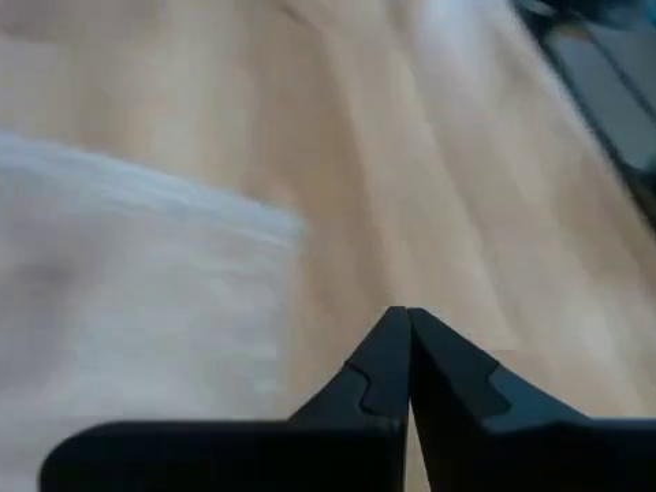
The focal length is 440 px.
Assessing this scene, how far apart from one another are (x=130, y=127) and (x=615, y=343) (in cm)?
23.4

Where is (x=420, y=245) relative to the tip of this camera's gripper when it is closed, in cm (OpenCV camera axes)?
(2.1, -2.0, 8.6)

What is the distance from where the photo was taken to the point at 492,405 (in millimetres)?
58

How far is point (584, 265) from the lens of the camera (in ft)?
0.727

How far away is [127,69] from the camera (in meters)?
0.199

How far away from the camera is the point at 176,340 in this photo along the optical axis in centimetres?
14.1

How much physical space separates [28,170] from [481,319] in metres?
0.177

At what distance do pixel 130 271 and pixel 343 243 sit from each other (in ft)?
0.256

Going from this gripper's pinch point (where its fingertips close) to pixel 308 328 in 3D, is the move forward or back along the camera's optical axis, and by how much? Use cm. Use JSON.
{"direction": "forward", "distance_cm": 4.8}

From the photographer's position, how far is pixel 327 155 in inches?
8.17

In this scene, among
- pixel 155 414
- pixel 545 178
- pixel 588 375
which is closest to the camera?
pixel 155 414

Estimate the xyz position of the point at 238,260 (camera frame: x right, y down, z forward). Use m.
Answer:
(-0.032, 0.005, 0.163)

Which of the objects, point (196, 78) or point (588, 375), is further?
point (196, 78)

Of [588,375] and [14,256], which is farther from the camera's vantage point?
[588,375]

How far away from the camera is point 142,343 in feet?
0.452

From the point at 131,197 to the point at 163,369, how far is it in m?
0.065

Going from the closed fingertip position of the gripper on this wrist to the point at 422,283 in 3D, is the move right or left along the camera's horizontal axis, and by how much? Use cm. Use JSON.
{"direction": "right", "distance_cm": 2.0}

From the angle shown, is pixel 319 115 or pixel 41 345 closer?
pixel 41 345

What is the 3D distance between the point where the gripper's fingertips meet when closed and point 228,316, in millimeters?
68

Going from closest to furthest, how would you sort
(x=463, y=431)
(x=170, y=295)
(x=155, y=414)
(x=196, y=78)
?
1. (x=463, y=431)
2. (x=155, y=414)
3. (x=170, y=295)
4. (x=196, y=78)

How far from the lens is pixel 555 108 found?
307mm

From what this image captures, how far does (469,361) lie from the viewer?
0.072m

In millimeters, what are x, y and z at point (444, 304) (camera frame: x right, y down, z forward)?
(49, 24, 180)

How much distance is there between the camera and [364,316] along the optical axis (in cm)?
16.6

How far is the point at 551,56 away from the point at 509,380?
377 millimetres

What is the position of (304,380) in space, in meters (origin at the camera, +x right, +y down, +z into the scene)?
(-0.007, 0.044, 0.146)
